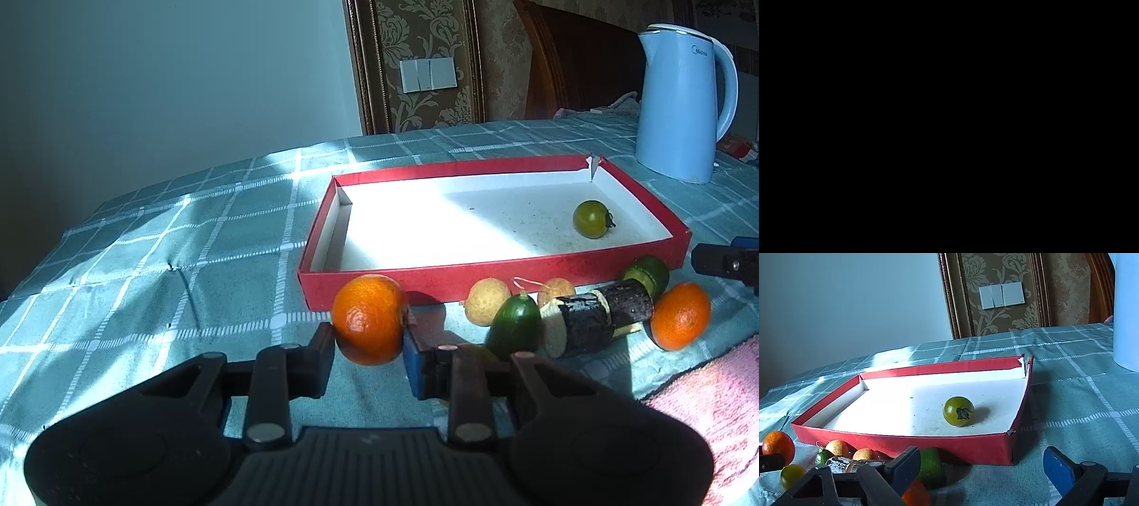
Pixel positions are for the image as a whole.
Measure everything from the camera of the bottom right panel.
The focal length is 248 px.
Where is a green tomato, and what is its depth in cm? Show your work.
Pixel: (958, 411)
Edges: (949, 424), (966, 398)
Apparent span = sqrt((966 - 949)**2 + (424 - 398)**2) = 31 px
Actual span ~ 3.4 cm
Depth = focal length * actual span / apparent span = 248 * 3.4 / 31 = 27.2 cm
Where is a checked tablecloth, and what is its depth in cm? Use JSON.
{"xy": [1133, 415], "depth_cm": 23.9}
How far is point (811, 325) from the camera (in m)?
0.851
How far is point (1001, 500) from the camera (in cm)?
17.5
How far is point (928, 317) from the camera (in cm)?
92.4
